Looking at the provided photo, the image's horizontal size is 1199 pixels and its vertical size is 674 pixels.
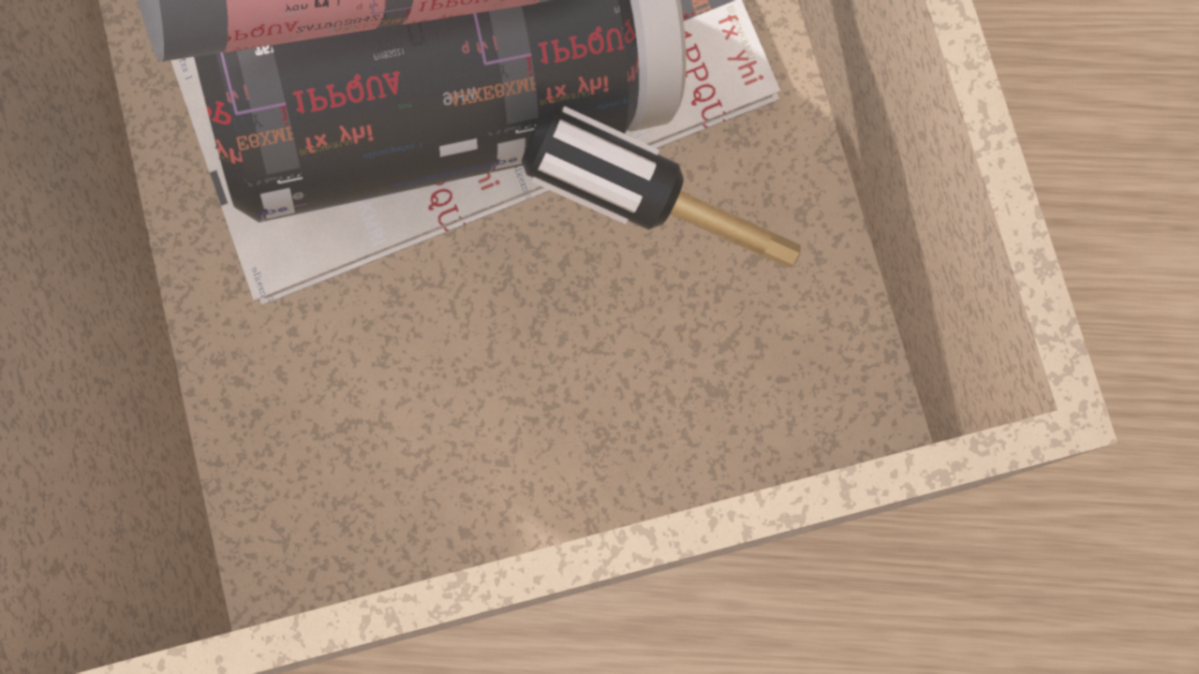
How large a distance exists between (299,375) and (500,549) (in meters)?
0.09

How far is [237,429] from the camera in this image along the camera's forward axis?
1.600 feet

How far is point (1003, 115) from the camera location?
31.3 centimetres

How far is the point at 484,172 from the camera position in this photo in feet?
1.44

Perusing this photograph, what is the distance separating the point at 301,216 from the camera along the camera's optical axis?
0.49 meters

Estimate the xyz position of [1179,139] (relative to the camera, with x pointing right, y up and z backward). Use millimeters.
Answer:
(195, 66, -479)

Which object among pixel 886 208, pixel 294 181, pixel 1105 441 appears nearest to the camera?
pixel 1105 441

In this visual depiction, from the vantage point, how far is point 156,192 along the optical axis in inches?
19.84

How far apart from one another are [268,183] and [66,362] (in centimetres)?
7.6

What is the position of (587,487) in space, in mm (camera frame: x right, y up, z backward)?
(-4, -50, -474)

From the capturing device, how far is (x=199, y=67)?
390 mm

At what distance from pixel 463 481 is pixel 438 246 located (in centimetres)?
8.1

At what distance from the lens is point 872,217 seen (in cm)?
46.4

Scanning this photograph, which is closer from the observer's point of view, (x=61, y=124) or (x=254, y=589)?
(x=61, y=124)

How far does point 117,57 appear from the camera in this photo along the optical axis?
51.3 cm

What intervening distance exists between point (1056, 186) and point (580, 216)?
0.527ft

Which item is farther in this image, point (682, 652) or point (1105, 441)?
point (682, 652)

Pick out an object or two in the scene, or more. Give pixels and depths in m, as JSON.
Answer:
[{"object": "screwdriver", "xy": [632, 183], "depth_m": 0.405}]
